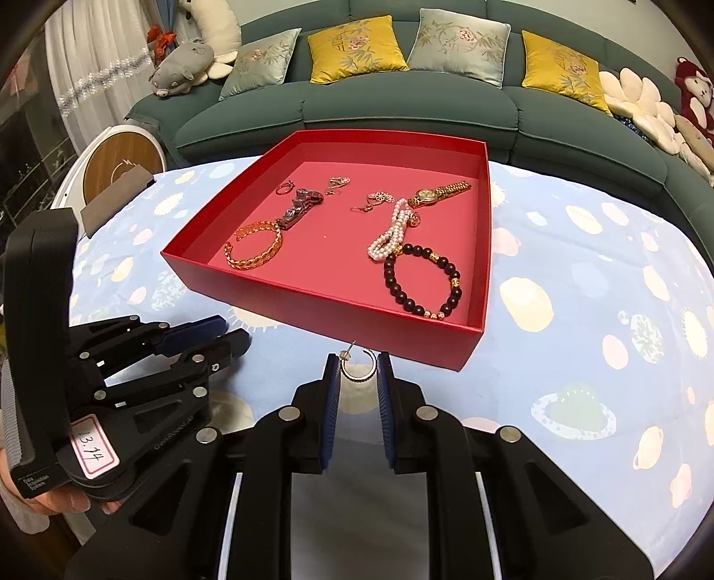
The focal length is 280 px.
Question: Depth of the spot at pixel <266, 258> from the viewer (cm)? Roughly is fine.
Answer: 23 centimetres.

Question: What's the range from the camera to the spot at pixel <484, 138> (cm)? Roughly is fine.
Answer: 67 centimetres.

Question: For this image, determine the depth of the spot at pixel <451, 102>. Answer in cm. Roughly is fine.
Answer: 64 centimetres.

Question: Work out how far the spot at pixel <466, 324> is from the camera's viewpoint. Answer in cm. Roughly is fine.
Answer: 17 centimetres.

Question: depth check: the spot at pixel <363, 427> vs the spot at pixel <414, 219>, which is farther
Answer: The spot at pixel <414, 219>.

